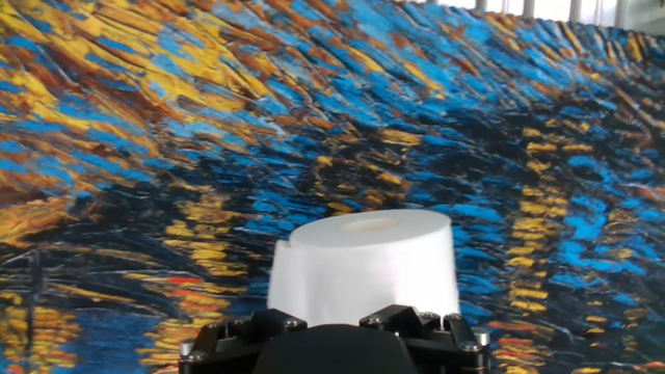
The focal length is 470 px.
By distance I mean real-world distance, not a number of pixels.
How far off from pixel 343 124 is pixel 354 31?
2.84 inches

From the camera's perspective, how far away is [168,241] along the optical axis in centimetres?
37.0

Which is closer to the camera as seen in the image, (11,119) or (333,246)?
(333,246)

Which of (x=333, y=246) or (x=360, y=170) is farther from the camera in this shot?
(x=360, y=170)

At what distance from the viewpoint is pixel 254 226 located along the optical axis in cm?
37.7

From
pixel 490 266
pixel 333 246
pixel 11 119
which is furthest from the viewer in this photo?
pixel 490 266

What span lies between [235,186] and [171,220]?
5.6cm

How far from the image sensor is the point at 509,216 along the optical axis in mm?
401

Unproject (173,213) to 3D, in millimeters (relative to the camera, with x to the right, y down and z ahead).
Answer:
(-128, 16, 367)

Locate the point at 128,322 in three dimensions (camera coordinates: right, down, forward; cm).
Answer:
(-16.5, 10.2, 37.3)

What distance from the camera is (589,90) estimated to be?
1.307 feet

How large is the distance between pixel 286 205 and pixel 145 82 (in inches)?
5.53

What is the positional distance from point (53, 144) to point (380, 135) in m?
0.249

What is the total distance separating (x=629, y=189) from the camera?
41.4cm

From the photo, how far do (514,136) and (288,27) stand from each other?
0.674 feet

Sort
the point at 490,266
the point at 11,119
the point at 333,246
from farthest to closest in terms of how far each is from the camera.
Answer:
the point at 490,266 → the point at 11,119 → the point at 333,246

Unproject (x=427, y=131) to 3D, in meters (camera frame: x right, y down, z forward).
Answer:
(0.074, -0.051, 0.384)

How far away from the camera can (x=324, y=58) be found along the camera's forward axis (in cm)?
36.8

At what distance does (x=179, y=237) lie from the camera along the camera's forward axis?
0.370m

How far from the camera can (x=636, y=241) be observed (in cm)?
42.1

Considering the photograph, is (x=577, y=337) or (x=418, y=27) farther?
(x=577, y=337)

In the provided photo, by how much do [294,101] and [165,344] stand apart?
220 mm

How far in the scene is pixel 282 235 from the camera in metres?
0.380
